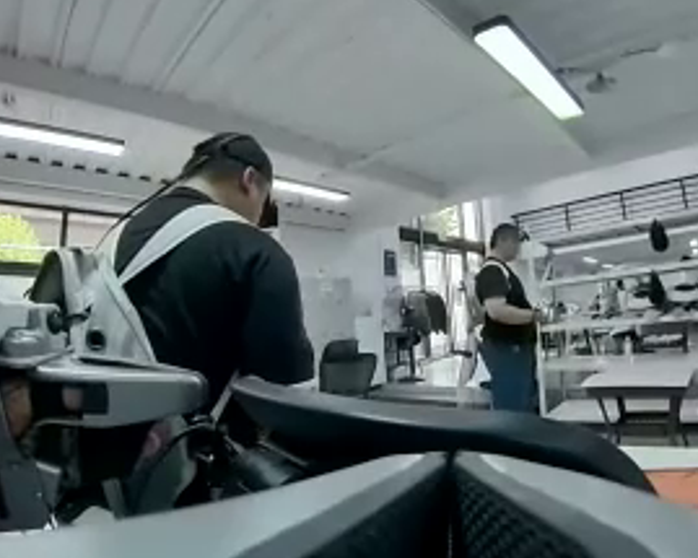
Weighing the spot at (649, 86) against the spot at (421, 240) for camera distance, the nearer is the spot at (649, 86).
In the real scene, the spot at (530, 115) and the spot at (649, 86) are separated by 3 feet, point to point.
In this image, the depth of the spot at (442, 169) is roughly 14 feet.
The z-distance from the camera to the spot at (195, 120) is 10 feet.
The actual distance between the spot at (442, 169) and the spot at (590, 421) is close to 10 feet.
